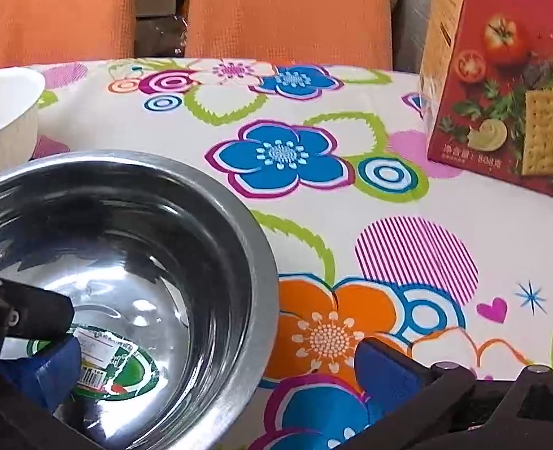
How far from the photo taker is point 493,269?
0.643 ft

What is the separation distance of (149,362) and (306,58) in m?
0.692

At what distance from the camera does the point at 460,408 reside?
8.1 centimetres

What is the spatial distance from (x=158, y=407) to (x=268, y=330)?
0.183 feet

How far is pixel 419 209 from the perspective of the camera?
225 millimetres

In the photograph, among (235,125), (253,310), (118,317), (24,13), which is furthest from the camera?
(24,13)

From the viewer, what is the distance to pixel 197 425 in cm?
8.6

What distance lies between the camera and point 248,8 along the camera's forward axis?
69.4 cm

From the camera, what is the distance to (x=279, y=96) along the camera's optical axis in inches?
12.24

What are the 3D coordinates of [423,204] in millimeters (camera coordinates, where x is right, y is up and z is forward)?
(84, 12, 229)

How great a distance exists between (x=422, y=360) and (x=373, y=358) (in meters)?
0.053

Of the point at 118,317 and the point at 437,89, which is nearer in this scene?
the point at 118,317

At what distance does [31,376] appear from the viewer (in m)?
0.089

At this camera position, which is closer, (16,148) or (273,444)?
(273,444)

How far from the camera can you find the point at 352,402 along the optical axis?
5.61 inches

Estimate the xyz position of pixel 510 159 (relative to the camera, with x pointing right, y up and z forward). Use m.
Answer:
(0.153, 0.042, 0.241)

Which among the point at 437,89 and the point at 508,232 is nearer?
the point at 508,232

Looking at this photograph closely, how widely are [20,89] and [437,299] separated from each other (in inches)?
10.81

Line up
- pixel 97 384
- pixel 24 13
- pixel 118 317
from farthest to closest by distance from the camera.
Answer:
pixel 24 13 > pixel 118 317 > pixel 97 384

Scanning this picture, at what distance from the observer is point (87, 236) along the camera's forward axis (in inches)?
6.69

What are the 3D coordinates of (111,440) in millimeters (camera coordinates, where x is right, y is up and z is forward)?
(-52, -71, 118)

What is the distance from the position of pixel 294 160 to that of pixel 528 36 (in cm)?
16.1

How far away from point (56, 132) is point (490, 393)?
0.946 ft
